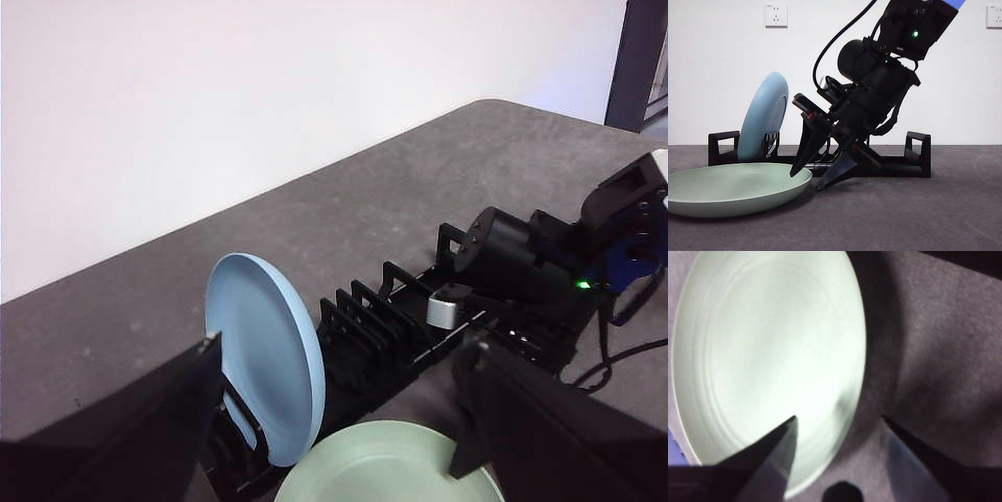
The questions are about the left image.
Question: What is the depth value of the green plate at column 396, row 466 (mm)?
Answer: Around 453 mm

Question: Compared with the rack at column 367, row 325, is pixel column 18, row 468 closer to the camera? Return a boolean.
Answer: True

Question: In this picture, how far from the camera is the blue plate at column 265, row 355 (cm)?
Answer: Around 48.0 cm

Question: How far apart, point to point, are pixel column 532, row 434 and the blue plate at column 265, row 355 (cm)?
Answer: Around 40.9 cm

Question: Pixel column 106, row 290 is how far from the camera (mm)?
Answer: Around 730 mm

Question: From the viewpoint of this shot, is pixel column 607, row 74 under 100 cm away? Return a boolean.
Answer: False

